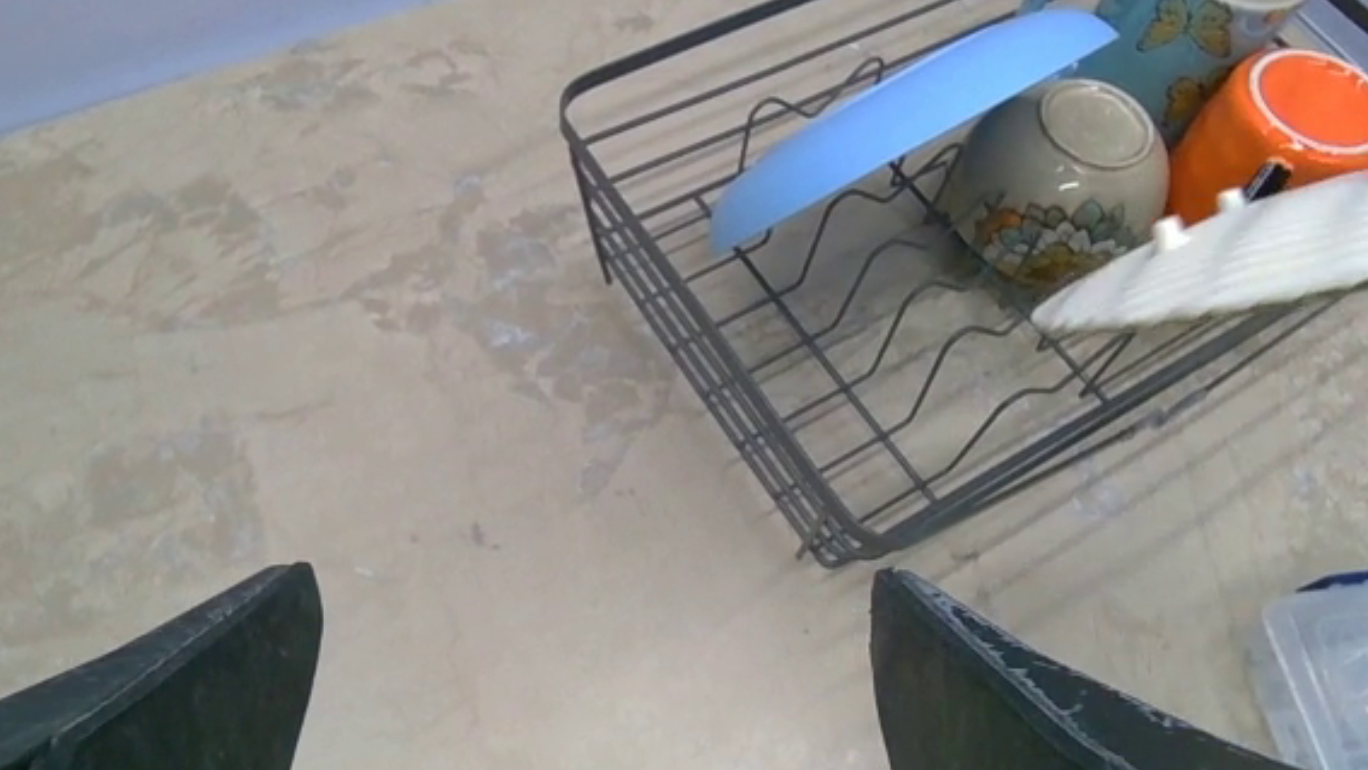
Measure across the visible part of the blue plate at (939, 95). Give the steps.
True size ≈ 17.1 cm
Edge pixels: (712, 217), (1087, 12)
Size in pixels = sqrt((1087 - 712)^2 + (217 - 12)^2) = 427 px
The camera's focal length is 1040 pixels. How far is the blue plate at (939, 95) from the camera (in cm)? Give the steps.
Depth = focal length * true size / size in pixels = 1040 * 17.1 / 427 = 41.6 cm
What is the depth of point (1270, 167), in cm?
48.8
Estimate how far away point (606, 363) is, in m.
0.527
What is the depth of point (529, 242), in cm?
55.8
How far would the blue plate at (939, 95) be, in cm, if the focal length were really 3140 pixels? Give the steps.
Depth = focal length * true size / size in pixels = 3140 * 17.1 / 427 = 125.7 cm
